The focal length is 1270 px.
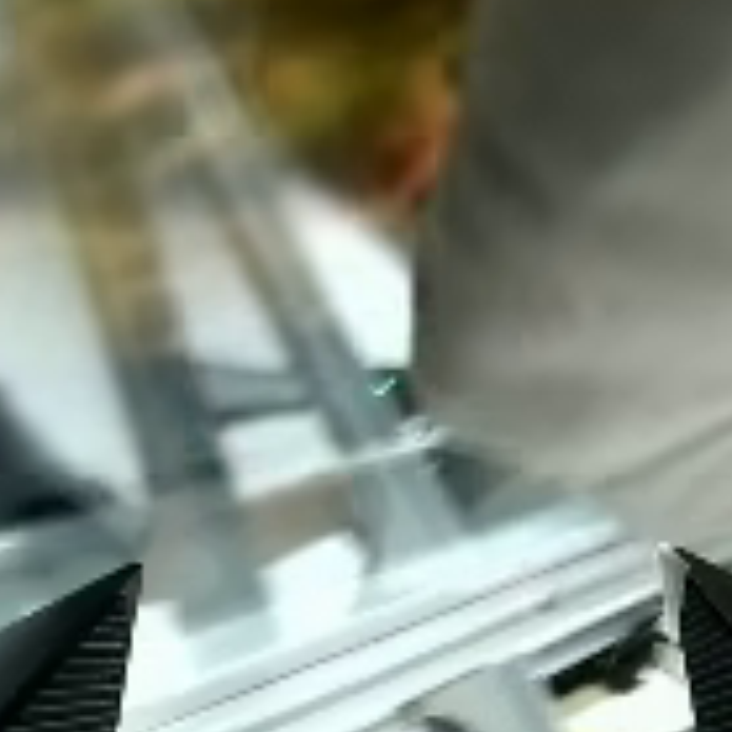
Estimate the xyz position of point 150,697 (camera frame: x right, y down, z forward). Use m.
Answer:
(-0.055, 0.084, 0.319)

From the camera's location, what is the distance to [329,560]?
30.0cm

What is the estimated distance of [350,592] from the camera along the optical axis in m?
0.330

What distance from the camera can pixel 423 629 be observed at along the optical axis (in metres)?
0.397

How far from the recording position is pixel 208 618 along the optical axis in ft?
0.954

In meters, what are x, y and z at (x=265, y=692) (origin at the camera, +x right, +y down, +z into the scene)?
(-0.028, 0.092, 0.355)

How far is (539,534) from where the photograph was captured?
38.0cm

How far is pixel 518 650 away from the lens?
42.5 cm

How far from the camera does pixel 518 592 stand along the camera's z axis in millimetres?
432

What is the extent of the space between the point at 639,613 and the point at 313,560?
41.9 centimetres

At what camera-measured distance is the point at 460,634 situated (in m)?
0.411

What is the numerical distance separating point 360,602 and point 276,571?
6.5cm

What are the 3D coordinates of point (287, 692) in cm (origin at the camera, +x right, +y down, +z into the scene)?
(-2.3, 9.4, 36.1)

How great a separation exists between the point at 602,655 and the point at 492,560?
346 millimetres

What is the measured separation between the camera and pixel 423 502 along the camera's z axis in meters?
0.296
